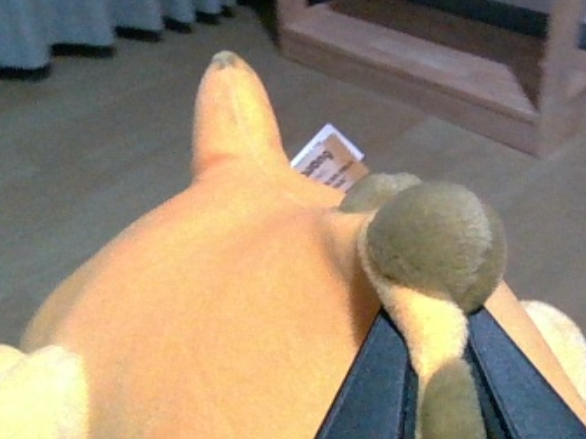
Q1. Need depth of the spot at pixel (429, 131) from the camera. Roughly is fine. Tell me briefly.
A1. I'd estimate 118 cm.

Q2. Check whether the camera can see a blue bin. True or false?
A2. false

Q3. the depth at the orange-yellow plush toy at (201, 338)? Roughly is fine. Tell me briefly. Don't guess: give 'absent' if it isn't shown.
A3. Depth: 13 cm.

